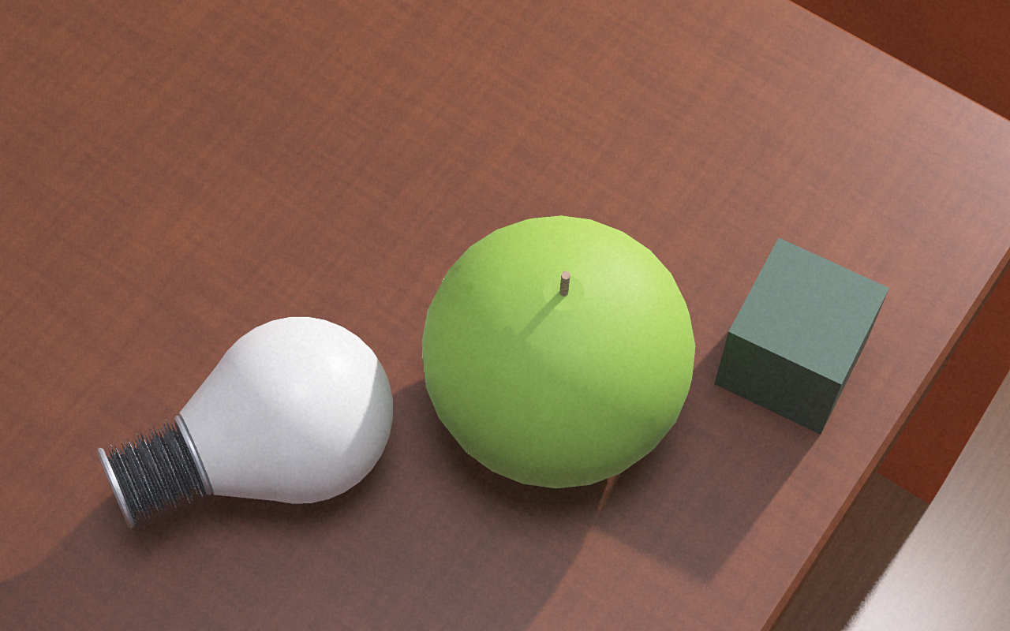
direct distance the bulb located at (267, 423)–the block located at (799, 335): 15.9 centimetres.
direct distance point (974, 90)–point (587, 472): 57.7 centimetres.
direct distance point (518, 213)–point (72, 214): 14.6 centimetres.
